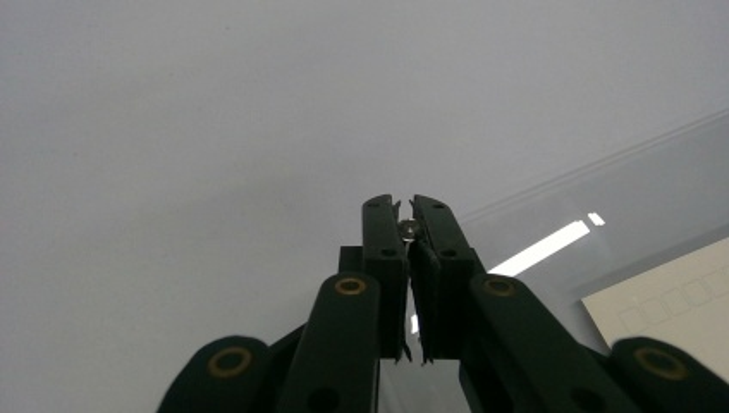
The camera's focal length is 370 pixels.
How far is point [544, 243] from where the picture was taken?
159 mm.

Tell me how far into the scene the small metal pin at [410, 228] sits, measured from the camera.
Its depth is about 97 mm.

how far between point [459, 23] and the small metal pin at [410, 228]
Just about 146 mm.

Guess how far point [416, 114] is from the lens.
It's roughly 176 mm from the lens.

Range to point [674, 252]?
Approximately 161 mm.

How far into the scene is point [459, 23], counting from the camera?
The depth is 194 mm.

